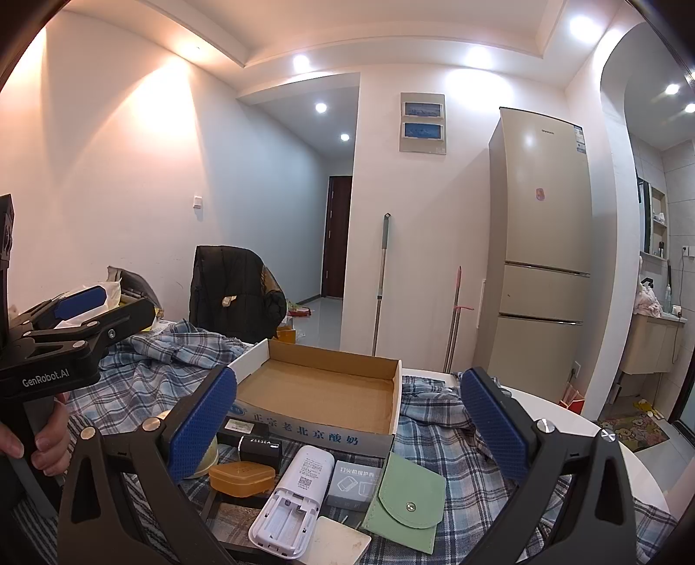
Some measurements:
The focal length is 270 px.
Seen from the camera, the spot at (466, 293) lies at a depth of 159 cm.
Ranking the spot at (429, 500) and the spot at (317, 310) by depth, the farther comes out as the spot at (317, 310).
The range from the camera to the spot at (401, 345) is 177 cm.
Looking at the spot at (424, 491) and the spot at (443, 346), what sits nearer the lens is the spot at (424, 491).
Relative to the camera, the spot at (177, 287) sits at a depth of 181 cm.
